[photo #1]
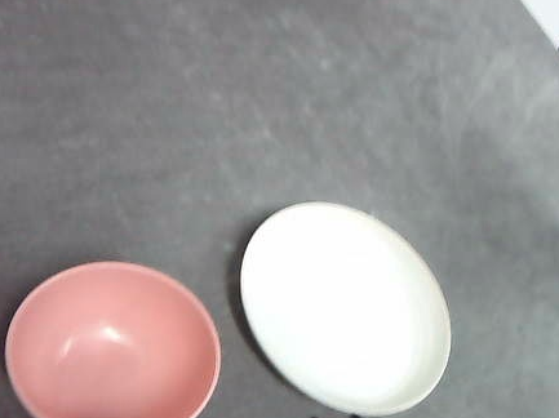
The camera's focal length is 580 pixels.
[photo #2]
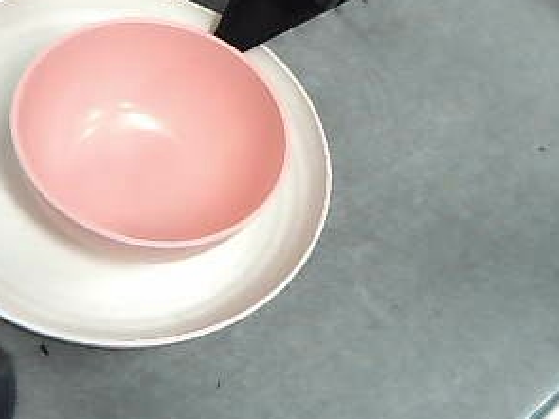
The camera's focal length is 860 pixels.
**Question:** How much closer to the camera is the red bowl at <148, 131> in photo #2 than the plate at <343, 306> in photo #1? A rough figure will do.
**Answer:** 8 centimeters

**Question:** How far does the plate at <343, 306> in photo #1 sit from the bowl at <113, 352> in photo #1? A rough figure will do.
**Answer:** 20 centimeters

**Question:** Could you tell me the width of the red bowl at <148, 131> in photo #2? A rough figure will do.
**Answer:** 13 centimeters

